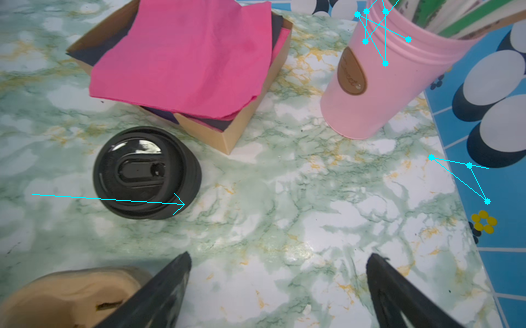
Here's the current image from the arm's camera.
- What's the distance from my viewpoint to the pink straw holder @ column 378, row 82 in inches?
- Around 7.7 inches.
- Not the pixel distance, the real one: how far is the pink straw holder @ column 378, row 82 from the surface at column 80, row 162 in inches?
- It's about 14.1 inches.
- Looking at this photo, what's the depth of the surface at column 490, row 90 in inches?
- 11.7 inches or so.
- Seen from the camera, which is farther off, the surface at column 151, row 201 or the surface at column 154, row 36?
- Looks like the surface at column 154, row 36.
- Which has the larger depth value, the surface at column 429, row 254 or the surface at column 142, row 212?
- That would be the surface at column 429, row 254.
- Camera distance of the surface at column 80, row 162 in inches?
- 8.8 inches.
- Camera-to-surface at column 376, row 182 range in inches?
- It's about 10.5 inches away.
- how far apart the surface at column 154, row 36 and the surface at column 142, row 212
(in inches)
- Best guess: 8.1 inches.
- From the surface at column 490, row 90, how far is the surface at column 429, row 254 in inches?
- Somewhere around 10.7 inches.
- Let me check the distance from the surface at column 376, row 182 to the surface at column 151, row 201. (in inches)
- It's about 10.9 inches.
